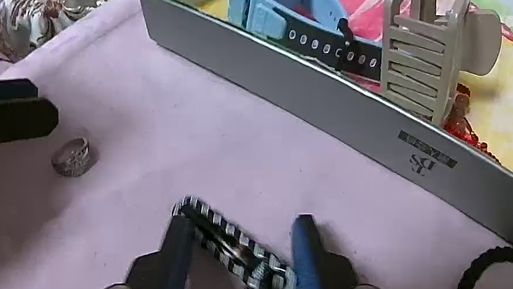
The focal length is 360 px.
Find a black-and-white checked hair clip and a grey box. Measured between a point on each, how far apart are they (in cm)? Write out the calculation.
Black-and-white checked hair clip: pixel (235, 250), depth ≈ 11.8 cm
Grey box: pixel (293, 69), depth ≈ 13.6 cm
Difference in the image plane ≈ 6.8 cm
Depth difference = 13.6 − 11.8 = 1.8 cm
Straight-line distance = √(difference in the image plane² + depth difference²) = √(6.8² + 1.8²) = 7.0 cm
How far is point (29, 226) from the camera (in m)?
0.131
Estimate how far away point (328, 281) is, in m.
0.083
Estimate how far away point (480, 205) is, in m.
0.110
